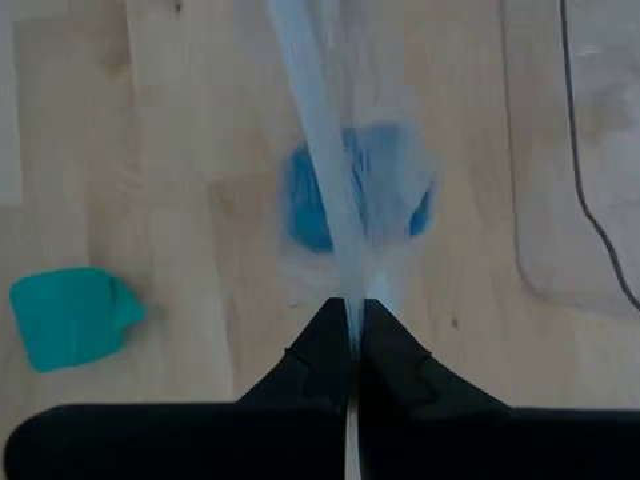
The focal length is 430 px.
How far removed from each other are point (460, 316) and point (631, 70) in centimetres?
20.3

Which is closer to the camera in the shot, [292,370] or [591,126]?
[292,370]

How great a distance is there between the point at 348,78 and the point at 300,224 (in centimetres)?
10.6

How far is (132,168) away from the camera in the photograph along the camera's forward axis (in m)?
0.293

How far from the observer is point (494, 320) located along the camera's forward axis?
279mm

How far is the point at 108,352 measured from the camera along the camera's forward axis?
246 millimetres

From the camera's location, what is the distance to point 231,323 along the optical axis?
280 mm

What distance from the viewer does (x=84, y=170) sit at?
11.56 inches

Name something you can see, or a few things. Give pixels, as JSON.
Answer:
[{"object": "blue roll", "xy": [354, 188]}]

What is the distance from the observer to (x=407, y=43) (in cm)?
30.3

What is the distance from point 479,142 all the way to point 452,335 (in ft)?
0.422

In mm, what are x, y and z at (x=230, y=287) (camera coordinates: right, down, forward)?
(-59, 31, 282)

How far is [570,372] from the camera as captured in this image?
0.275 m

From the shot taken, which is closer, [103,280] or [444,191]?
[103,280]

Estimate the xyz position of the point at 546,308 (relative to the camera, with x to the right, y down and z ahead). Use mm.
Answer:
(143, 44, 280)

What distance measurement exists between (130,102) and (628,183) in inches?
13.40

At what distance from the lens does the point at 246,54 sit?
30.3 cm
